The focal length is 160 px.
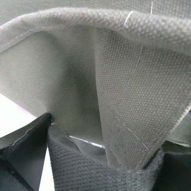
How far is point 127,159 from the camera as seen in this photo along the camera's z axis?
0.261 feet

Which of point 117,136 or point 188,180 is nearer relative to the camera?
point 188,180

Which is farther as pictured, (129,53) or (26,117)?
(26,117)

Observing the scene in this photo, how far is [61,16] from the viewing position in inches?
2.82

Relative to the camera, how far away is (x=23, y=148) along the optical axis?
80mm

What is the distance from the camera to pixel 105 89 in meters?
0.082

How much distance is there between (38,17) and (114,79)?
5.0cm

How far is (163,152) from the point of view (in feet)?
0.205

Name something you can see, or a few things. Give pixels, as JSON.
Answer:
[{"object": "strap handle", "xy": [87, 167]}]

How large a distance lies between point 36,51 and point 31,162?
7.0 centimetres

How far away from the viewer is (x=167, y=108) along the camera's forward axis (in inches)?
2.57

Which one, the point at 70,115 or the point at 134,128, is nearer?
the point at 134,128

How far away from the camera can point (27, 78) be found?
4.49 inches

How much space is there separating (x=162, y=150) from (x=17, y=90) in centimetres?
11.3

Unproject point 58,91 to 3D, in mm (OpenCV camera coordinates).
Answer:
(-28, -3, 114)

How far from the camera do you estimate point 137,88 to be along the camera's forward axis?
7.3cm

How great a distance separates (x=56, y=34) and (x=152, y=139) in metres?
0.071

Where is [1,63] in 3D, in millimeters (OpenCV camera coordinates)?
(-72, -25, 114)
